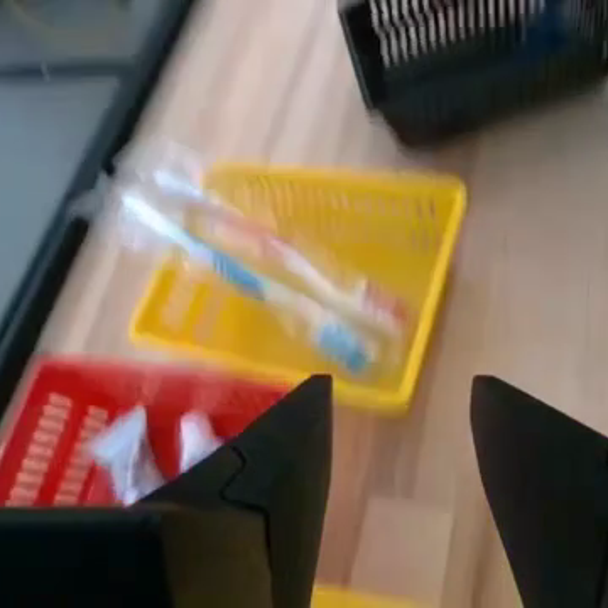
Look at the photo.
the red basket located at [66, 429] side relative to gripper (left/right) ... Left.
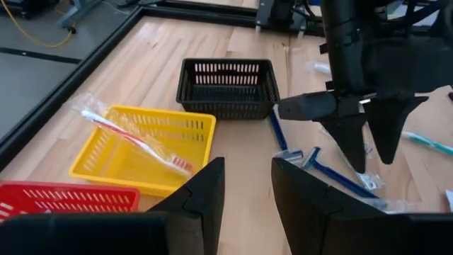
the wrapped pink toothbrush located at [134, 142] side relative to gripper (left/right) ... Left.
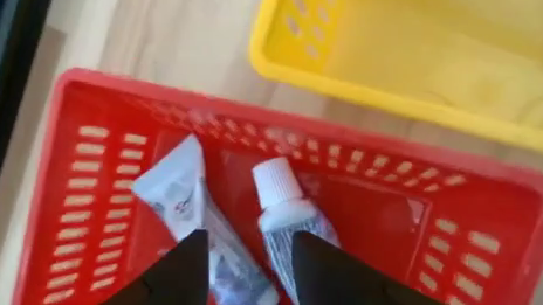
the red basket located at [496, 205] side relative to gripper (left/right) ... Right.
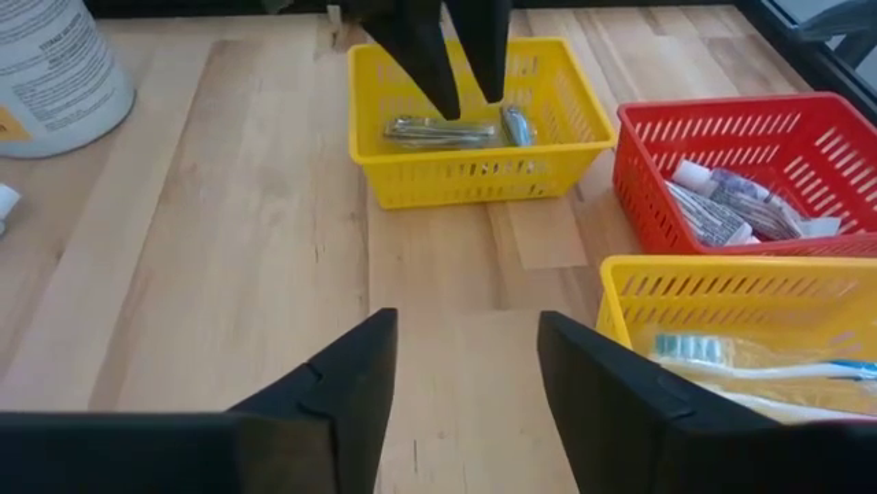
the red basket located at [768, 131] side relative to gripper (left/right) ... Right.
